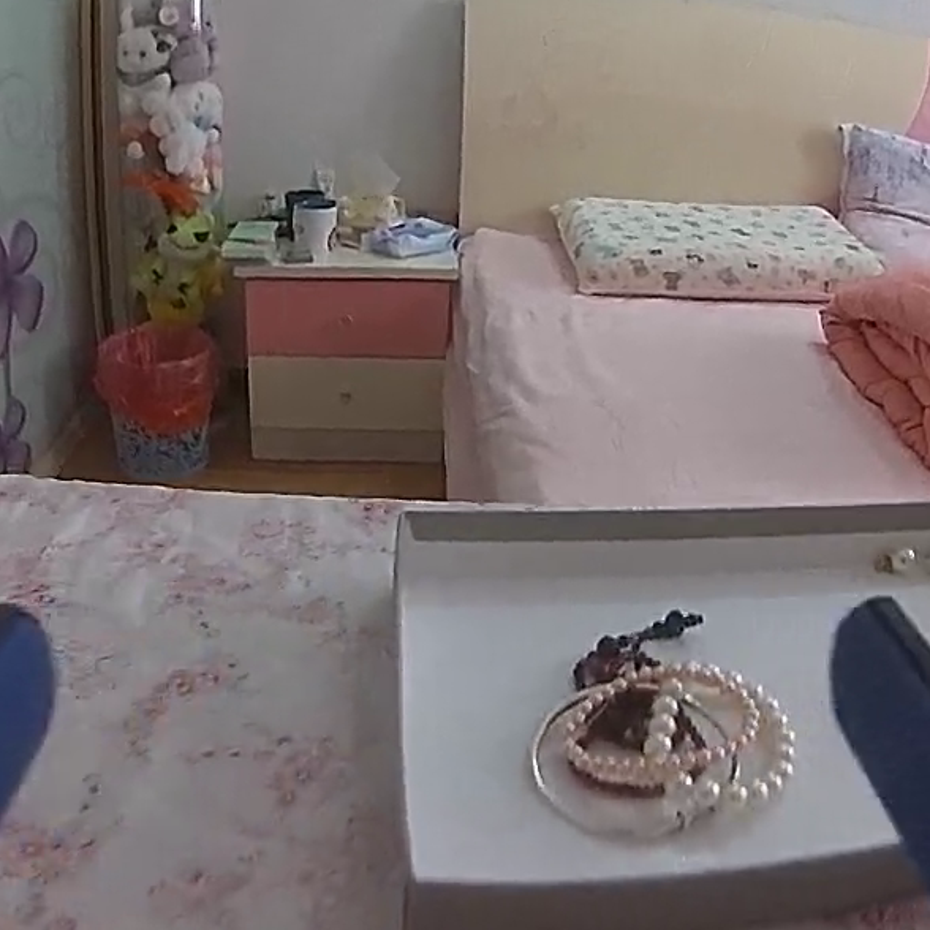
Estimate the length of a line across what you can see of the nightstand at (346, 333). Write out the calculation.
Real size ≈ 44.7 cm
Opposite edges: (346, 255), (346, 459)
Apparent size = 459 − 255 = 204 px
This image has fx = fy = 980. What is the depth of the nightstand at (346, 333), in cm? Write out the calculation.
Distance = focal length × real size ÷ apparent size = 980 × 44.7 ÷ 204 = 214.7 cm
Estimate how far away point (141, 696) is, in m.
0.34
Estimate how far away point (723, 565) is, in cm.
42.5
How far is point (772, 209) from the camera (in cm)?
219.0
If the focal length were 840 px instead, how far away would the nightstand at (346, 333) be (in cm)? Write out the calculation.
Distance = focal length × real size ÷ apparent size = 840 × 44.7 ÷ 204 = 184.1 cm
